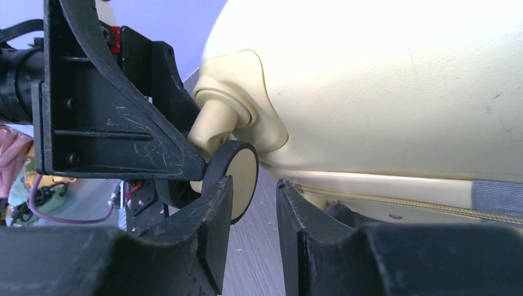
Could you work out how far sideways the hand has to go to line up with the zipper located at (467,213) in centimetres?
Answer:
right by 12.1
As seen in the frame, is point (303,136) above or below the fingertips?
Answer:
above
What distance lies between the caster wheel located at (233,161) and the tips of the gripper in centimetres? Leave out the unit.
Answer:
1.7
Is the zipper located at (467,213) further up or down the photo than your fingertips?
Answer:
down
